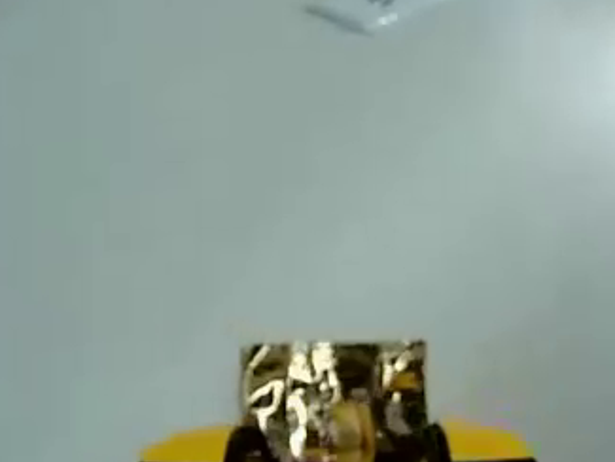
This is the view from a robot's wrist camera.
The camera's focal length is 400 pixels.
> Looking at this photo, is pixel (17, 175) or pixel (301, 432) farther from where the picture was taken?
Of pixel (17, 175) and pixel (301, 432), the one farther from the camera is pixel (17, 175).
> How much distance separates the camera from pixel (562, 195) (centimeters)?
In camera coordinates, pixel (562, 195) has a depth of 16.1 centimetres.
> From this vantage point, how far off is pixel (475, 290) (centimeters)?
Measured from the camera, pixel (475, 290) is 14.2 centimetres away.
